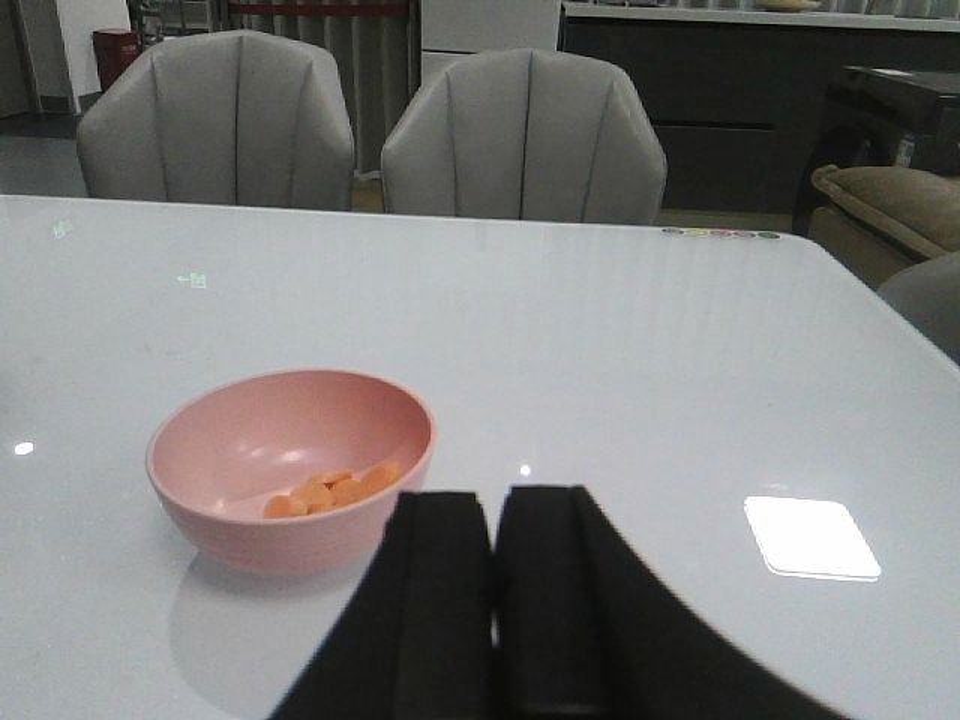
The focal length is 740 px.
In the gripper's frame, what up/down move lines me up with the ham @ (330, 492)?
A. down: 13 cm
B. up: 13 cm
A

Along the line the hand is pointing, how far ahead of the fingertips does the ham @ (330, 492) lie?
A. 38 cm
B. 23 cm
B

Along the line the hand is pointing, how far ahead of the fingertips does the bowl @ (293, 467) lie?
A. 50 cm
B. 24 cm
B

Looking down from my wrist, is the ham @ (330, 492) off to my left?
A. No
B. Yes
B

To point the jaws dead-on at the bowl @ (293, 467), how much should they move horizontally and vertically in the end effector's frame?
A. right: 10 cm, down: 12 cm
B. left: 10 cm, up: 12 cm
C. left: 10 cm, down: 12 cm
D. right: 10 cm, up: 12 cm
C

